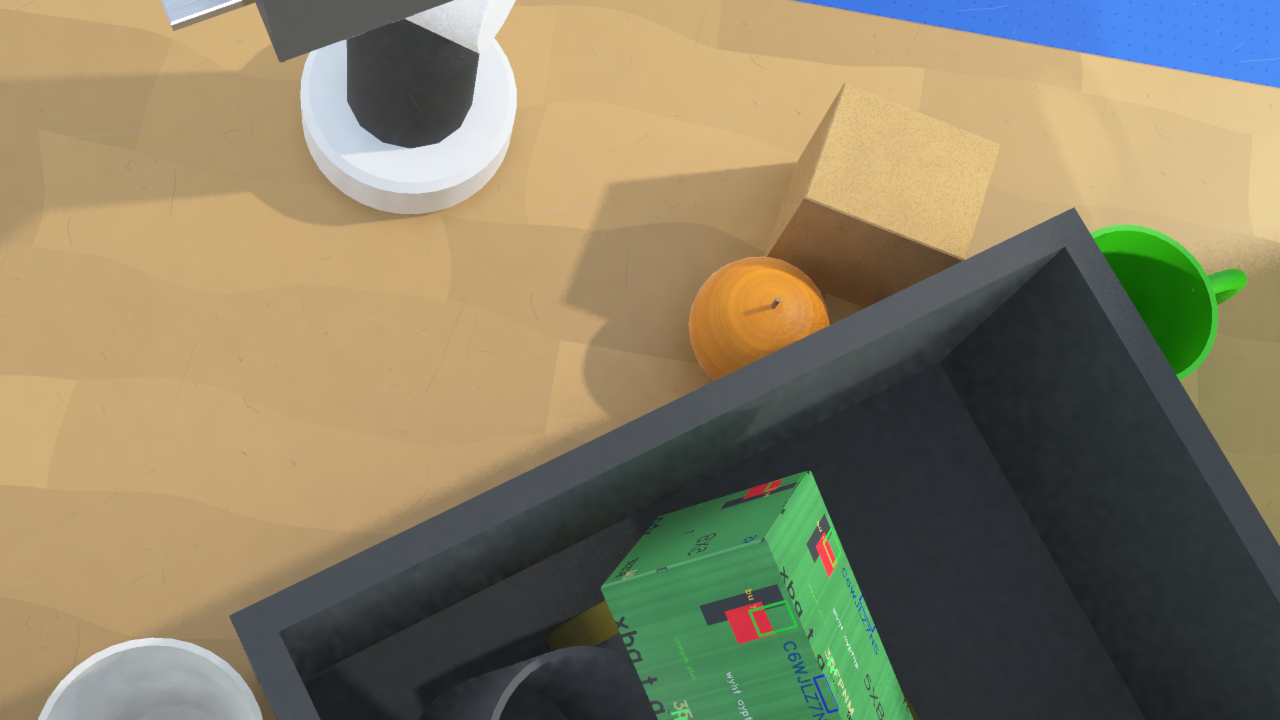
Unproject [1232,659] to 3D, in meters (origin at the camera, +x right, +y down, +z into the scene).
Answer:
(0.253, 0.128, 0.754)

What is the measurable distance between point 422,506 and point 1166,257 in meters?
0.38

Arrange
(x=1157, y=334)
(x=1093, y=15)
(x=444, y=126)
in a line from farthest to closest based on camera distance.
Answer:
(x=1093, y=15) > (x=1157, y=334) > (x=444, y=126)

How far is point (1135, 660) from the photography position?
837 millimetres

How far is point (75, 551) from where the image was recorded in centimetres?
80.2

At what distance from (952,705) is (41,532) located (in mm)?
432

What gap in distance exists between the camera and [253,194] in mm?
865

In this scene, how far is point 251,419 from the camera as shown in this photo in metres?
0.83

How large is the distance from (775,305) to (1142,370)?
0.17 m

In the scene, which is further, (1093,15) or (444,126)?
(1093,15)

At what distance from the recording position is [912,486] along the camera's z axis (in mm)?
870

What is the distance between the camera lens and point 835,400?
0.82 m

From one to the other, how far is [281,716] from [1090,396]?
0.37m

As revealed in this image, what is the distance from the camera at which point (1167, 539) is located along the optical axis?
761 millimetres

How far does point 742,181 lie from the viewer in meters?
0.91

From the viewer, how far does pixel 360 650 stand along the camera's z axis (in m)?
0.80

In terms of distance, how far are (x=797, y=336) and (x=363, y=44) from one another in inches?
9.38

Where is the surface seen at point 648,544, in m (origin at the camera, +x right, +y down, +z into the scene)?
(0.003, 0.073, 0.694)

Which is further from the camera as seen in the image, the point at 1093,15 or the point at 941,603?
the point at 1093,15

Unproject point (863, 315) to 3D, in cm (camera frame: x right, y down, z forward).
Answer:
(9.0, -1.8, 71.1)

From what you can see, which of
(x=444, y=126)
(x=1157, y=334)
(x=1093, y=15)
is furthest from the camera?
(x=1093, y=15)

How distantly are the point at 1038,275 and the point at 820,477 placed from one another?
161mm
